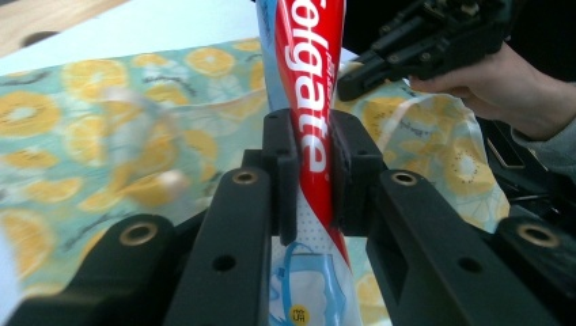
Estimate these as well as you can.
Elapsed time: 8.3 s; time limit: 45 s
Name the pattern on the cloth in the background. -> Yellow citrus slices on pale teal
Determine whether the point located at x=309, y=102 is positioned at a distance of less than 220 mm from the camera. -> yep
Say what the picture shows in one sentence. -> A black gripper is holding a red and white Colgate package above a fruit-patterned cloth, with a person's hand and another black mechanical device at the upper right.
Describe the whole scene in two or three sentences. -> Two dark gripper jaws hold a red and white Colgate package upright in the middle of the view. Behind it is a pale teal cloth printed with yellow citrus slices, lying on a white surface. At the upper right, a person's hand is next to another black mechanical gripper or device.
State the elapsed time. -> The elapsed time is 8.3 s.
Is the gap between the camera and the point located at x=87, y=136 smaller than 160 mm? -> nope
